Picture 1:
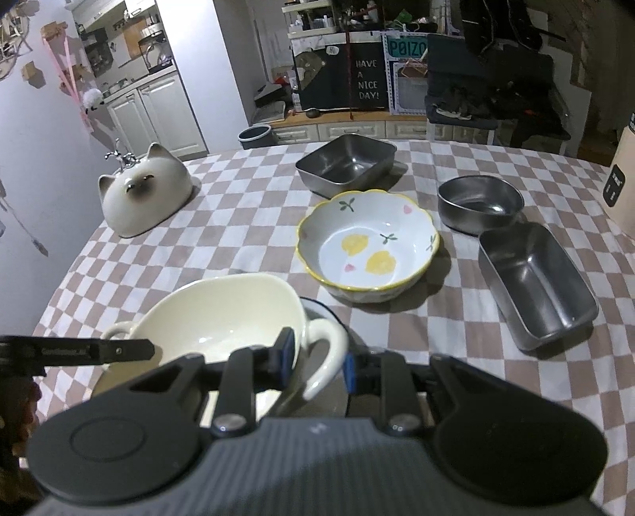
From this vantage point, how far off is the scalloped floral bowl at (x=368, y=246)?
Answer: Approx. 33.7 centimetres.
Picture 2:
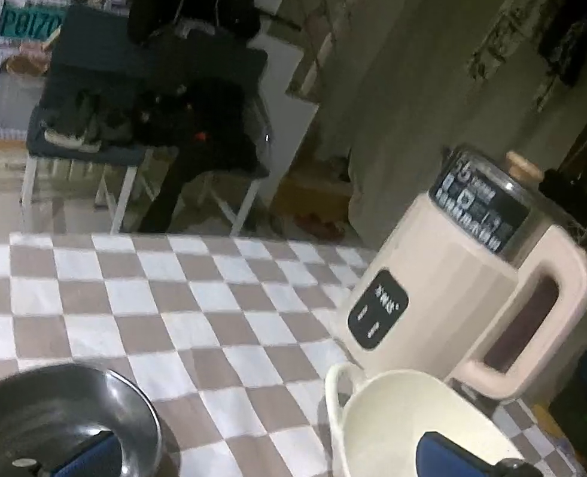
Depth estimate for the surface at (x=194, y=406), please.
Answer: Approx. 26.2 centimetres.
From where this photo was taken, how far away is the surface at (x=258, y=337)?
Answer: Approx. 35.3 centimetres.
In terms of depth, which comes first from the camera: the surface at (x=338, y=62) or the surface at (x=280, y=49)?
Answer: The surface at (x=280, y=49).
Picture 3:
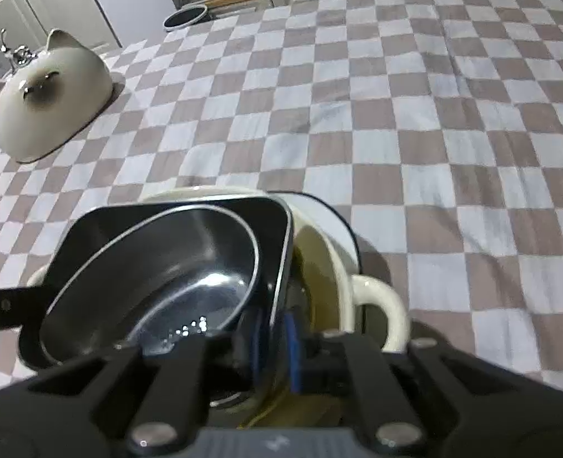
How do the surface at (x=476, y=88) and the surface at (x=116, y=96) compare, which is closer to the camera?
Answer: The surface at (x=476, y=88).
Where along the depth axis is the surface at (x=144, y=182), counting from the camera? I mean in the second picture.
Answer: Approx. 158.2 centimetres.
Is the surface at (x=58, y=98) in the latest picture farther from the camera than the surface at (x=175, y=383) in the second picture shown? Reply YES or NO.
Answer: YES.
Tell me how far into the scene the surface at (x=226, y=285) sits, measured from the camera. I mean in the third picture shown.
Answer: Approx. 20.4 centimetres.
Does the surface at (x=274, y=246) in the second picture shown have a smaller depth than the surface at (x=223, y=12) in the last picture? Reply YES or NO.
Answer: YES.
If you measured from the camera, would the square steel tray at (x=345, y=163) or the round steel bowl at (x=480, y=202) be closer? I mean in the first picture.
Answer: The round steel bowl.
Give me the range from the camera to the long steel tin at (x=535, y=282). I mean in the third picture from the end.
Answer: Approx. 27.1 centimetres.
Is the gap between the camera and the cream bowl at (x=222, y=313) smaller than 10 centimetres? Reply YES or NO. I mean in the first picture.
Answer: NO.
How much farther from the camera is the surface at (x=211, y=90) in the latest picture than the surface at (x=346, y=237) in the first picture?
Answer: 10.5 centimetres.
